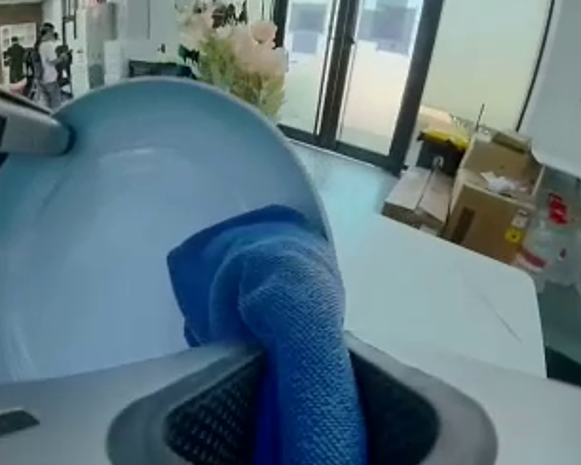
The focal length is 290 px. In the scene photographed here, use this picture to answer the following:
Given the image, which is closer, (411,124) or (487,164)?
(487,164)

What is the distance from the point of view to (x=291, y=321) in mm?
82

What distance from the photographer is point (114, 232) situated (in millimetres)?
196

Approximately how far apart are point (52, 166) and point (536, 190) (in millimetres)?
2142

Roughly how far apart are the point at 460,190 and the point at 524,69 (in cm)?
136.5

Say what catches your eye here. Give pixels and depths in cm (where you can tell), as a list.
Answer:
- plate [88,223]: 19.4 cm
- cloth [285,374]

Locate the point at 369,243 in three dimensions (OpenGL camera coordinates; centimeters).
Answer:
(13.1, -2.1, -47.0)

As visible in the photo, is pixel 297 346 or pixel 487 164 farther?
pixel 487 164

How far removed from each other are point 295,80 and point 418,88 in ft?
4.288

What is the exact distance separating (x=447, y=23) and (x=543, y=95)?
3.334ft

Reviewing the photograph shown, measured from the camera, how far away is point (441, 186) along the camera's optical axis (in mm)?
1906

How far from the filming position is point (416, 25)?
6.412 ft

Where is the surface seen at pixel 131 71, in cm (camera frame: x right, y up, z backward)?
(-223.2, 214.9, -330.4)

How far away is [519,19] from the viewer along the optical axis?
1.492m

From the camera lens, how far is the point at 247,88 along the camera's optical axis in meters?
0.377

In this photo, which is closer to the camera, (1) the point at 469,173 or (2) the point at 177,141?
(2) the point at 177,141

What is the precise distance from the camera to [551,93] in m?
1.438

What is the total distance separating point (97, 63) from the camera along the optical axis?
11.506ft
